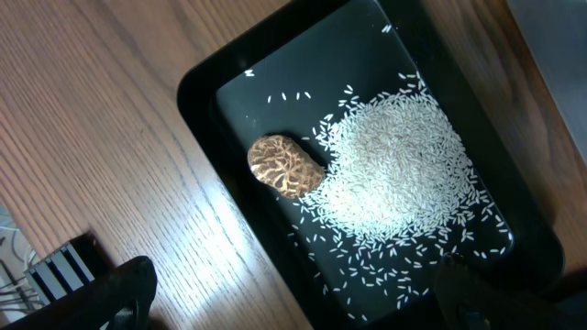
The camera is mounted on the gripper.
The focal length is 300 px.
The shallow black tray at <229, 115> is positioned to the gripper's left.
